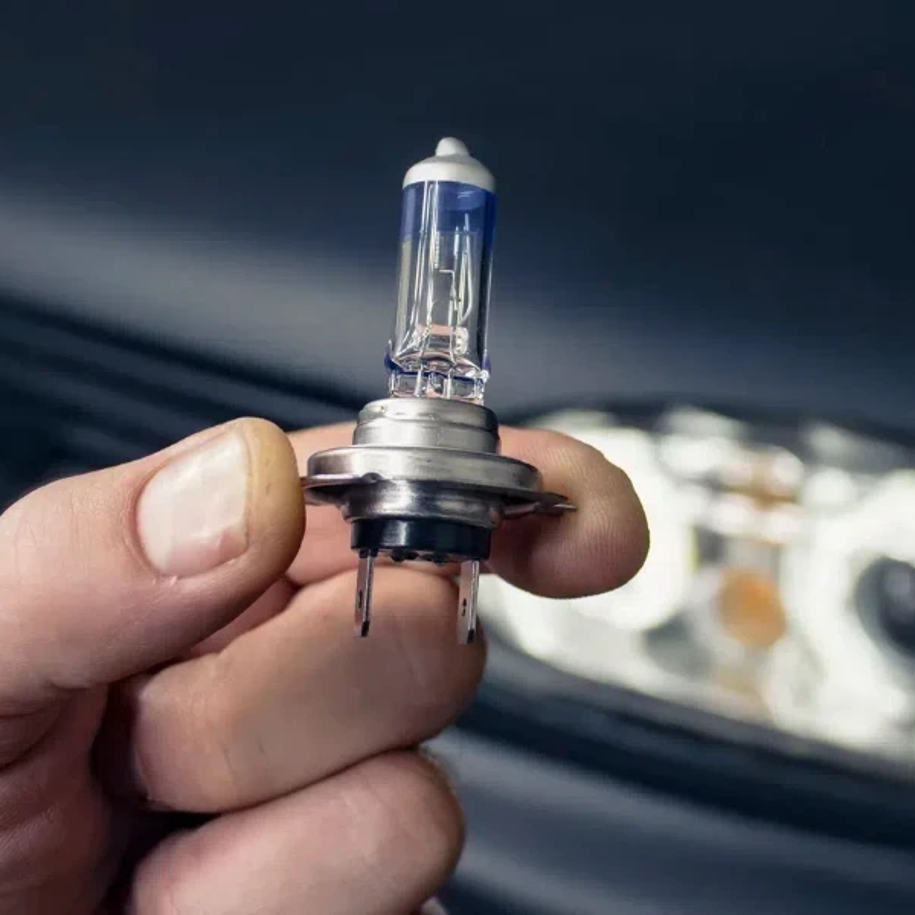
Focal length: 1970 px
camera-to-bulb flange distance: 9 inches
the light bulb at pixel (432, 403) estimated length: 2 inches
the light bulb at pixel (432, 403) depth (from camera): 9 inches
